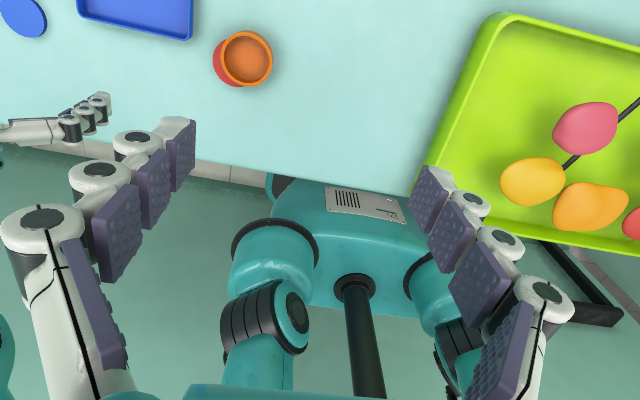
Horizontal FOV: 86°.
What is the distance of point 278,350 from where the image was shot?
464mm

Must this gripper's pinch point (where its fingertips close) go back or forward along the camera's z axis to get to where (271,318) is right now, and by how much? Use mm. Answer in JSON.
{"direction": "forward", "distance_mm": 324}

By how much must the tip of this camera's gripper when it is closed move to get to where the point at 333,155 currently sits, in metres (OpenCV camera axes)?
(0.030, -0.075, 0.517)

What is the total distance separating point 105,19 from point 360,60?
398 millimetres

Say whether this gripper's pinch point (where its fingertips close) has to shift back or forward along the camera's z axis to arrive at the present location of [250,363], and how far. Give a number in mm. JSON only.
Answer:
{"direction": "forward", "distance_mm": 278}

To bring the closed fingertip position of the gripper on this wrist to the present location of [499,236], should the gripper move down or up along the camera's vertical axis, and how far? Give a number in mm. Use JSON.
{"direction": "down", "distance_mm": 24}

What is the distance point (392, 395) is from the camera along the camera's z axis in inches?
34.98

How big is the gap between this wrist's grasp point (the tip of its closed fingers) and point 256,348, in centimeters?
36.9

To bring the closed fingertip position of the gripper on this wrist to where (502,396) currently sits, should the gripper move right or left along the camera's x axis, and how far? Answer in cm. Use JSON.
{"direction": "right", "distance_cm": 4.1}

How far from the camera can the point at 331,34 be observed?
0.551 metres

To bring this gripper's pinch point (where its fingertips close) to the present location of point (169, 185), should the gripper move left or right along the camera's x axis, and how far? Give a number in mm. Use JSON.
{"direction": "left", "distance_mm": 49}

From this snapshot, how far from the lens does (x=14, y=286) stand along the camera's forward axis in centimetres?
90.9

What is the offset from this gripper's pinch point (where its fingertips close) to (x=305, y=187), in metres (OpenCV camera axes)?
(-0.029, -0.017, 0.643)

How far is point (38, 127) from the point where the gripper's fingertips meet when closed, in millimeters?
262

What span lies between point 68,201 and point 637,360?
2.072m

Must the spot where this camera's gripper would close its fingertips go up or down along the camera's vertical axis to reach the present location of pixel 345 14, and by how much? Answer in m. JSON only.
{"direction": "up", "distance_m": 0.278}

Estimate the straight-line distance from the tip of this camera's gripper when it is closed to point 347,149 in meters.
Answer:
0.522

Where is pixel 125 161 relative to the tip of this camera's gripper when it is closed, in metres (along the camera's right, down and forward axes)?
(-0.056, 0.000, -0.042)

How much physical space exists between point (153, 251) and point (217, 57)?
2.570ft

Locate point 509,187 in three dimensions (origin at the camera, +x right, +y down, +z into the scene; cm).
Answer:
(32.8, -2.2, 59.5)
